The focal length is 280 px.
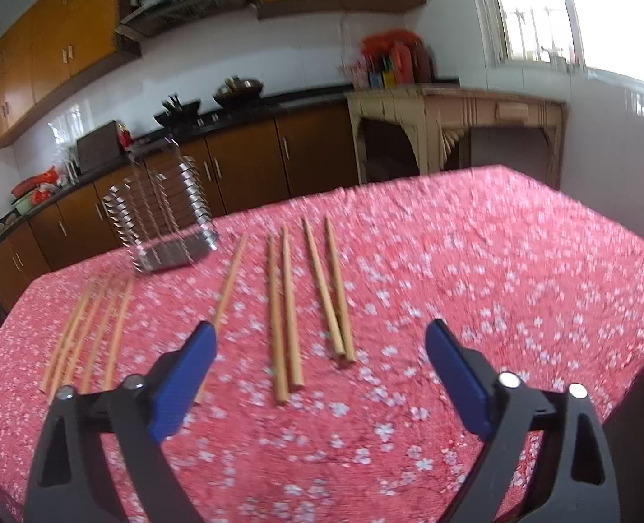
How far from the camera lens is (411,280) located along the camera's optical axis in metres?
0.26

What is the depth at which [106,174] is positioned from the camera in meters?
1.14

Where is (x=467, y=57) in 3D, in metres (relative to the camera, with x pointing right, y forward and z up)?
(0.852, 1.121, 1.180)

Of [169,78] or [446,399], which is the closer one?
[446,399]

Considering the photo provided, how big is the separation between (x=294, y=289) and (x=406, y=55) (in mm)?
1762

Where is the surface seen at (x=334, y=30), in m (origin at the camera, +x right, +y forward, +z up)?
(0.086, 1.452, 1.626)

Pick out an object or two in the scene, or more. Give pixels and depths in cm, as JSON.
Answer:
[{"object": "side table", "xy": [458, 127], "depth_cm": 68.0}, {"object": "basket", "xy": [165, 222], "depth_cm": 32.1}]

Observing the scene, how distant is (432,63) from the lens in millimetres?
1439

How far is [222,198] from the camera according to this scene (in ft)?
4.61

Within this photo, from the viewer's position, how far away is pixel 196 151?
123.6 cm

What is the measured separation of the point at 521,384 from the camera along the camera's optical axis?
0.06m

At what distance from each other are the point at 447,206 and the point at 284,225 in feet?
0.82

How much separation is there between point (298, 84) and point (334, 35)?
47.1 cm

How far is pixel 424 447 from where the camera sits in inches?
5.27

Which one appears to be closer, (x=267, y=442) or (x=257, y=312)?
(x=267, y=442)

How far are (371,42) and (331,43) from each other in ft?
0.93

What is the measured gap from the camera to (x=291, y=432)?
15.6cm

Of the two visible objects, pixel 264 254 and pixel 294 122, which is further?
pixel 294 122
